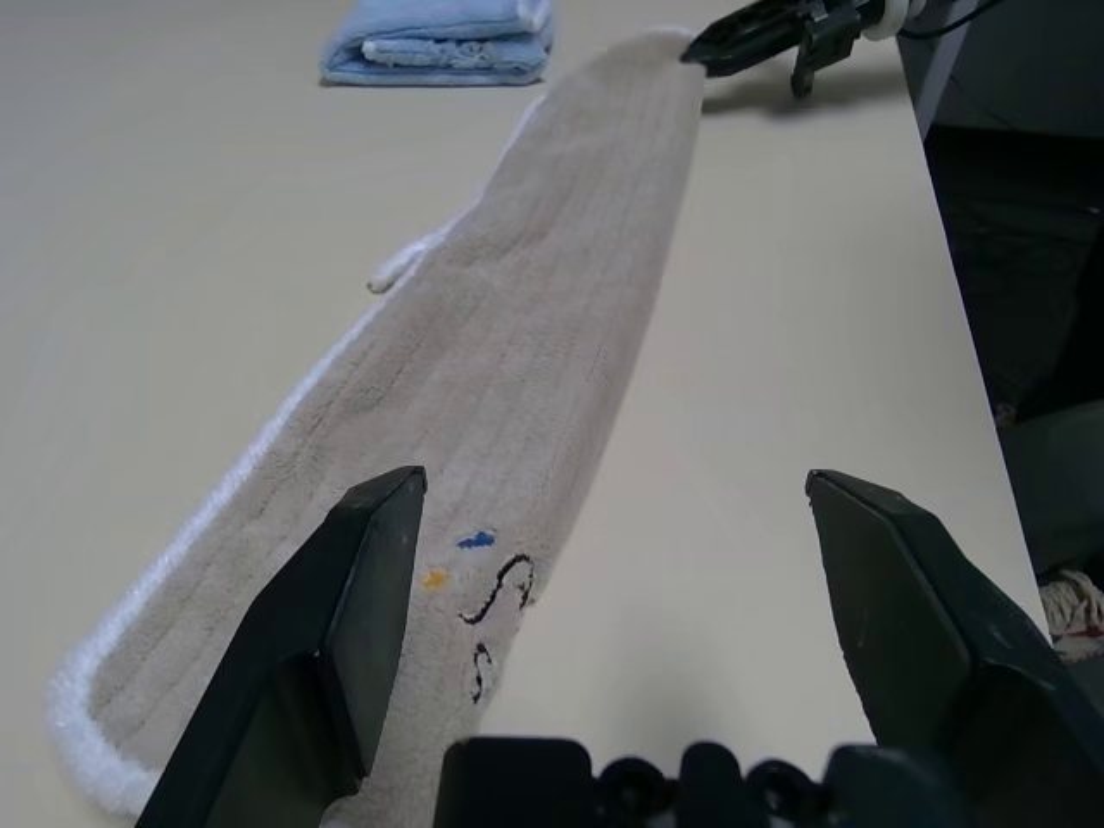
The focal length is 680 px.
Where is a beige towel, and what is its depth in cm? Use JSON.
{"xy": [485, 378], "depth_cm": 29.0}
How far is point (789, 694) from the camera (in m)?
0.21
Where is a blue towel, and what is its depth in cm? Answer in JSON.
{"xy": [388, 42], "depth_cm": 48.8}
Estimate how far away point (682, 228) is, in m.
0.39
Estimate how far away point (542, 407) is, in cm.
28.0
